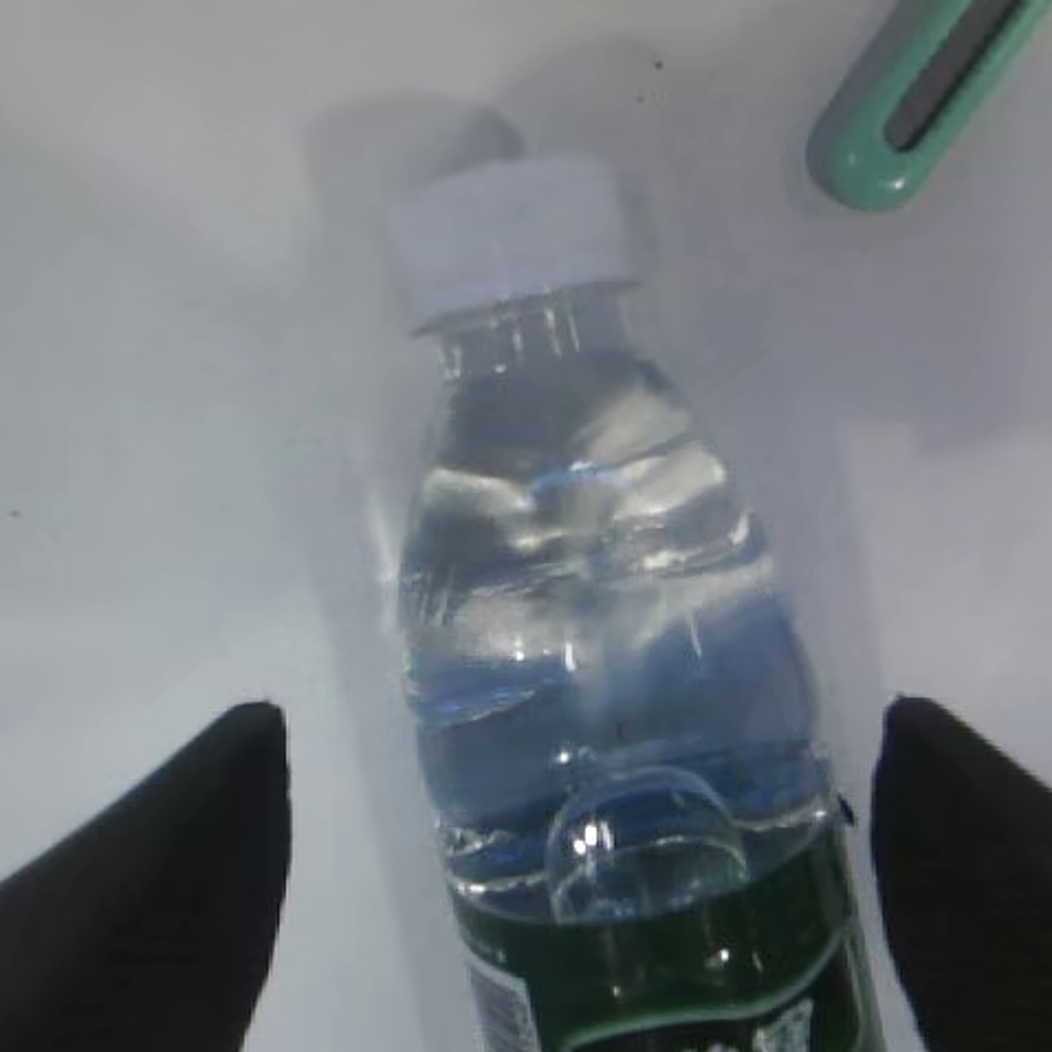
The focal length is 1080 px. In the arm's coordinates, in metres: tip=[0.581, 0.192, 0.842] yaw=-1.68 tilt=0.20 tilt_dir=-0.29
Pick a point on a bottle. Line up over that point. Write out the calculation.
Bottle: at (608, 681)
Spot straight below the gripper: (576, 719)
Error right in the picture: about 0.005 m
Error up in the picture: about 0.005 m
Picture right, in the arm's axes = (cos(yaw), sin(yaw)) = (cos(-1.68), sin(-1.68)) = (-0.109, -0.994)
Picture up, in the arm's axes = (-sin(yaw), cos(yaw)) = (0.994, -0.109)
Move = error right * picture right + error up * picture up = 0.005 * (-0.109, -0.994) + 0.005 * (0.994, -0.109) = (0.004, -0.006) m
Target = tip + move = (0.581, 0.192) + (0.004, -0.006) = (0.585, 0.186) m
Length of the move = sqrt(0.004^2 + (-0.006)^2) = 0.007 m
Lined up before the move (within 0.02 m)? 0.007 < 0.02, so yes
